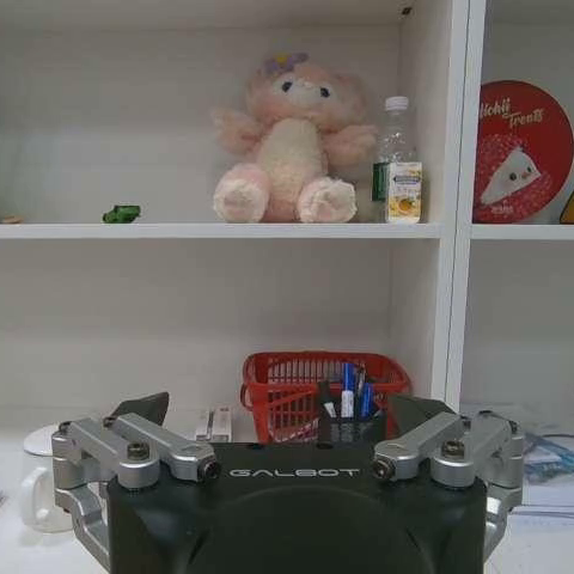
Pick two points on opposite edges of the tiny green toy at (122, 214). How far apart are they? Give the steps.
Actual size ≈ 5.9 cm
Opposite edges: (104, 214), (140, 214)
Apparent size = 140 − 104 = 36 px
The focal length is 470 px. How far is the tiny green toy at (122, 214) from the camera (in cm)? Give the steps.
Distance from the camera = focal length × actual size ÷ apparent size = 470 × 5.9 ÷ 36 = 77.0 cm
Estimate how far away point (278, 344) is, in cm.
86.8
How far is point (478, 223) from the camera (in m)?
0.749
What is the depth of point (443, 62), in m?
0.586
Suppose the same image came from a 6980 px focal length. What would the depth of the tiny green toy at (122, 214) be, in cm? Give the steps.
Distance from the camera = focal length × actual size ÷ apparent size = 6980 × 5.9 ÷ 36 = 1143.9 cm
